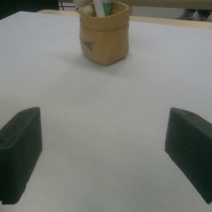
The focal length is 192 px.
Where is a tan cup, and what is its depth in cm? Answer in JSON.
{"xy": [104, 31], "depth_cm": 27.2}
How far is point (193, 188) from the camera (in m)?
0.157
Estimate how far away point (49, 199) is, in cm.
16.5
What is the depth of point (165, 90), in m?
0.251
